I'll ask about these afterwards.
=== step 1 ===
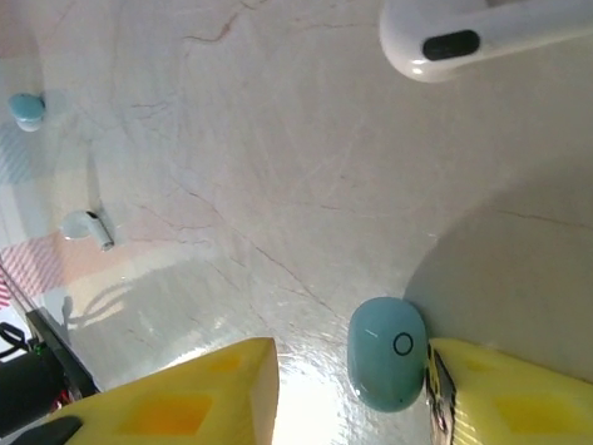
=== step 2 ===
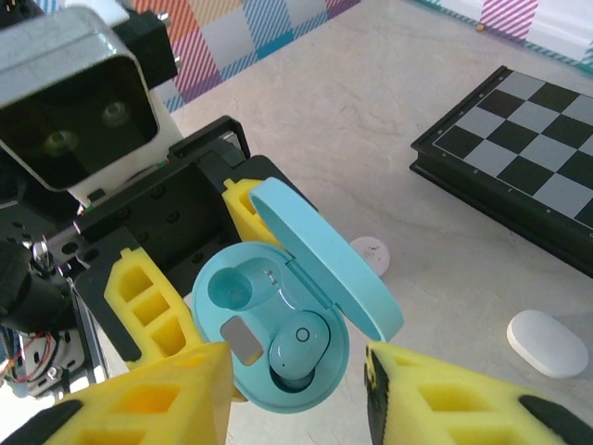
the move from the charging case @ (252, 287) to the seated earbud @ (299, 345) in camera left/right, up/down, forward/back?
1.6 centimetres right, 1.5 centimetres down, 1.5 centimetres back
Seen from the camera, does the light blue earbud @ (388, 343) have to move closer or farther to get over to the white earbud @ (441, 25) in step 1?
closer
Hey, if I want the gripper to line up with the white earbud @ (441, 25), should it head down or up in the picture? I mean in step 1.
up
